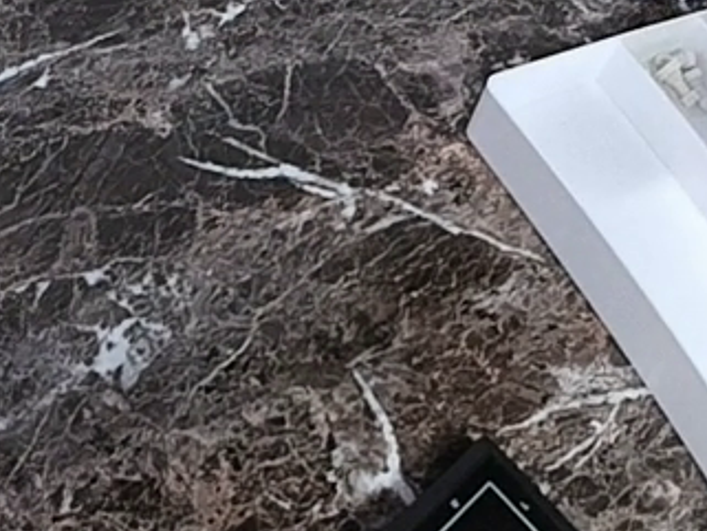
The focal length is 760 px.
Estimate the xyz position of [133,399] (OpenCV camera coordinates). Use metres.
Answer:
(-0.085, 0.051, 0.279)

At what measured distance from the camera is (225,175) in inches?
13.13

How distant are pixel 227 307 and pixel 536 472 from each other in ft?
0.469

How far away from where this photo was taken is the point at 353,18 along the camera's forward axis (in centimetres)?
39.5

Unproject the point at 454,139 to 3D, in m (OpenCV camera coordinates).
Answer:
(0.050, -0.062, 0.368)

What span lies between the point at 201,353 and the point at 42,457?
74mm

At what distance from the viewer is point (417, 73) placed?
0.384m

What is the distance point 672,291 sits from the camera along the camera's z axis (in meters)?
0.349

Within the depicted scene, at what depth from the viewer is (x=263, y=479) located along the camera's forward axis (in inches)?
10.82

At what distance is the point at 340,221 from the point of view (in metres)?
0.334

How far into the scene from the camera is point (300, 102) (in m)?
0.361

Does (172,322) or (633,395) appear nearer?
(172,322)

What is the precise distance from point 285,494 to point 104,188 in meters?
0.153

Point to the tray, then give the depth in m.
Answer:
(659, 247), 0.360 m

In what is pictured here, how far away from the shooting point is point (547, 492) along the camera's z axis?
0.292m

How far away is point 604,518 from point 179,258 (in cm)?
20.8

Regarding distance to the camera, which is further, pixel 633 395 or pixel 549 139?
pixel 549 139

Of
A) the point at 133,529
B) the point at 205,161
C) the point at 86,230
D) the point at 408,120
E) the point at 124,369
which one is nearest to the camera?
the point at 133,529
